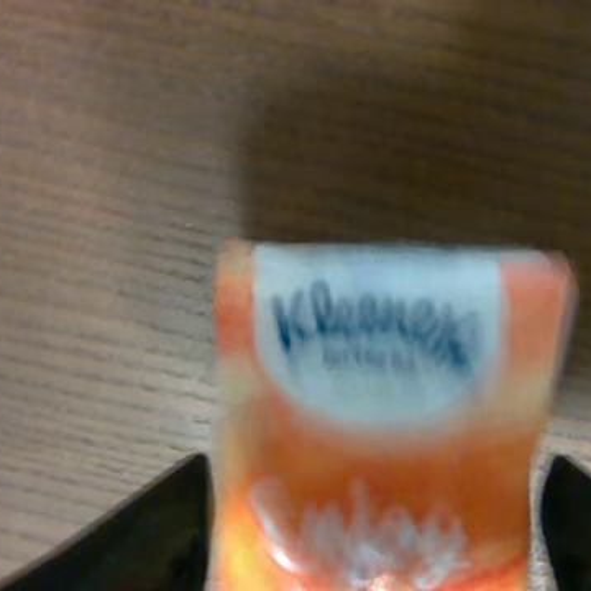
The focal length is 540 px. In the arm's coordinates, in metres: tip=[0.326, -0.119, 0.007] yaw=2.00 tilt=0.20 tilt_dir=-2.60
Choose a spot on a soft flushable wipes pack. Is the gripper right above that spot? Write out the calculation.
Soft flushable wipes pack: at (393, 343)
Spot straight below the gripper: (367, 484)
Error right in the picture ≈ 0.004 m
Error up in the picture ≈ 0.032 m
Picture right, in the arm's axes = (cos(yaw), sin(yaw)) = (cos(2.00), sin(2.00)) = (-0.416, 0.909)
Picture up, in the arm's axes = (-sin(yaw), cos(yaw)) = (-0.909, -0.416)
Move = error right · picture right + error up · picture up = 0.004 · (-0.416, 0.909) + 0.032 · (-0.909, -0.416) = (-0.031, -0.010) m
Goal = tip + move = (0.326, -0.119) + (-0.031, -0.010) = (0.295, -0.129) m
Length of the move = √((-0.031)² + (-0.010)²) = 0.033 m
Lined up (within 0.02 m)? 0.033 ≥ 0.02, so no
